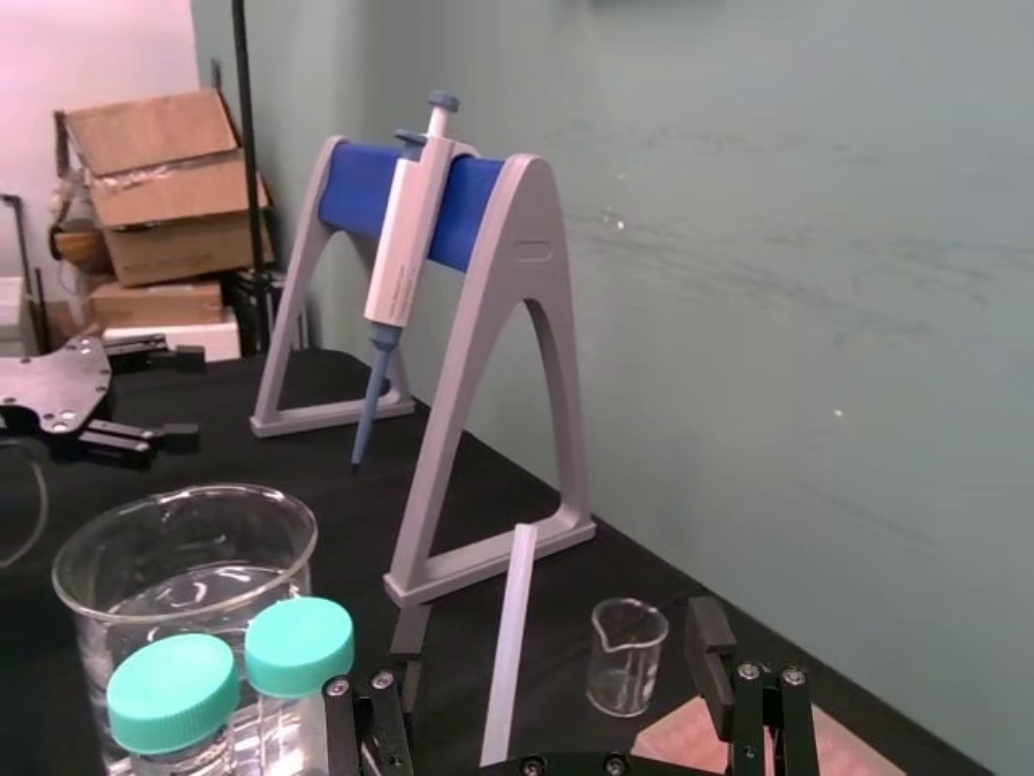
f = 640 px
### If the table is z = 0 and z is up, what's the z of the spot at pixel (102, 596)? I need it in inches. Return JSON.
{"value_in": 3.9}

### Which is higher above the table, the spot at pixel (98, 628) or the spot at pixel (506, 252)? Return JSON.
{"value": "spot at pixel (506, 252)"}

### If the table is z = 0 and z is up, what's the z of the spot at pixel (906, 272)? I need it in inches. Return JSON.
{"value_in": 8.0}

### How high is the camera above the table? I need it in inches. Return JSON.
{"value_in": 10.9}

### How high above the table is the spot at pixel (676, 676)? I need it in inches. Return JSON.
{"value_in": 0.0}

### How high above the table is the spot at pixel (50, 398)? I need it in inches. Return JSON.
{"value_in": 4.9}

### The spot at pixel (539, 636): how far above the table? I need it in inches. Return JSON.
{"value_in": 0.0}

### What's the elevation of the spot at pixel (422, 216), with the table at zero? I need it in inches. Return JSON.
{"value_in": 9.2}

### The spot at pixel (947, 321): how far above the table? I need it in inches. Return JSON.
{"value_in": 6.7}

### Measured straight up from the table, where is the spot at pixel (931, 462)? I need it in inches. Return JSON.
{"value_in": 1.9}

